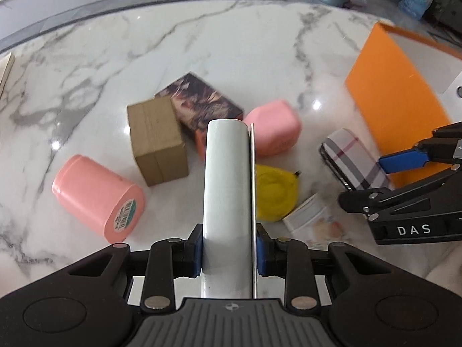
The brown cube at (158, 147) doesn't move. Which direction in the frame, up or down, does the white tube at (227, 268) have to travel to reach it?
up
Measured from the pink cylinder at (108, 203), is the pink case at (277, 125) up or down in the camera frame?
up
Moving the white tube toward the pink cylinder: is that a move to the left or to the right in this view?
left
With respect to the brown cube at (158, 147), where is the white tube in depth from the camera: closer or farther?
closer
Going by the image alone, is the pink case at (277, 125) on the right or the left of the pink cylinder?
right
